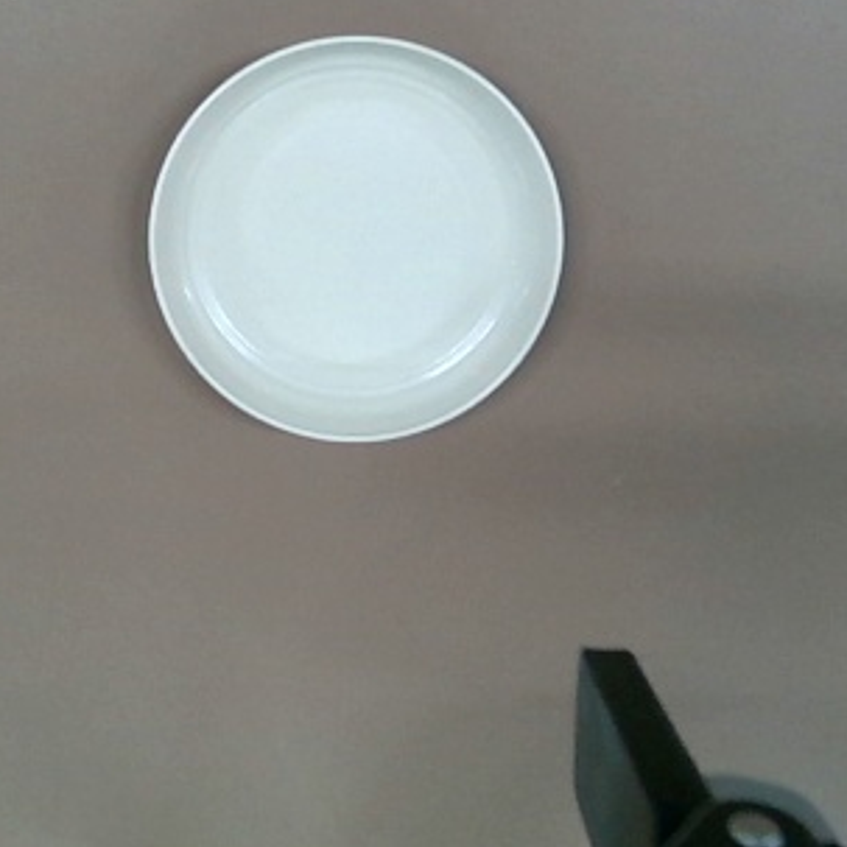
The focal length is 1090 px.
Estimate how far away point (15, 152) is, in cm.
53.4
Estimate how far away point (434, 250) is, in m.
0.54
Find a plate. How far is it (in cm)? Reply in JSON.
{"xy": [353, 239], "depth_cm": 53.9}
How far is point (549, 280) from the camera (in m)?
0.53
